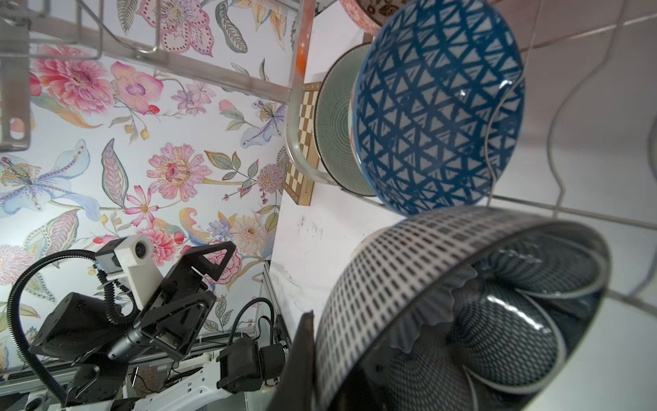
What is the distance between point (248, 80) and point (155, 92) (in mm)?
508

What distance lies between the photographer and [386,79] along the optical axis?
0.130m

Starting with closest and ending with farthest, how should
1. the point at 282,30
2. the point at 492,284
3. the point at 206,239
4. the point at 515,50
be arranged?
the point at 492,284
the point at 515,50
the point at 282,30
the point at 206,239

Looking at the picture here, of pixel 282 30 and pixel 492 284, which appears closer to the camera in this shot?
pixel 492 284

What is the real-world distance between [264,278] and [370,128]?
79.0 centimetres

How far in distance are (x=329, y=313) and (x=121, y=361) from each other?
414 millimetres

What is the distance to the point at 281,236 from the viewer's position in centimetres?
67.9

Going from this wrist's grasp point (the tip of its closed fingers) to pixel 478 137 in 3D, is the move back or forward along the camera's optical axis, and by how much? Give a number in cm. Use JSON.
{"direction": "forward", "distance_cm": 6.2}

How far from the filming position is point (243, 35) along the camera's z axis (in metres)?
0.587

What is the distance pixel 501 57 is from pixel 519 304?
130 mm

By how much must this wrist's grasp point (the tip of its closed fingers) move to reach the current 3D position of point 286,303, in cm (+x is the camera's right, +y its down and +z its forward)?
(-9.2, 20.8, 50.7)

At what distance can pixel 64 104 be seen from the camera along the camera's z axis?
49.2 cm

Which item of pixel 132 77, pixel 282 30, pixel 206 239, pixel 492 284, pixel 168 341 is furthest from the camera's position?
pixel 206 239

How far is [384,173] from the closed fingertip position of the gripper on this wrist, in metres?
0.087

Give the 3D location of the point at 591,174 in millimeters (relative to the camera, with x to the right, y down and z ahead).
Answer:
(171, -13, 145)

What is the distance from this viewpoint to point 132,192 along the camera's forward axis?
0.596 m

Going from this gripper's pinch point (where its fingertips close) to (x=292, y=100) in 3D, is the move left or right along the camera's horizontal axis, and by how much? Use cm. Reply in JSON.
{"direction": "left", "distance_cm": 2.8}

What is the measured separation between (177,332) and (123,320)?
0.103 meters

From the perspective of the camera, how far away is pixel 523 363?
102 millimetres

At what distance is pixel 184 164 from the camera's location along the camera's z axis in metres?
0.627

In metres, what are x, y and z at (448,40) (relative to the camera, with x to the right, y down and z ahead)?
(0.075, -0.086, 0.135)

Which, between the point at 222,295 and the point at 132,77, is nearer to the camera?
the point at 132,77

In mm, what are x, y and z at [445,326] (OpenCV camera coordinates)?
(66, 64, 122)

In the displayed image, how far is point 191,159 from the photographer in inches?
24.78

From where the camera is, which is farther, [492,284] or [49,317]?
[49,317]

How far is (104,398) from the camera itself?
318 millimetres

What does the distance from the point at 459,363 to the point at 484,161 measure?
0.384ft
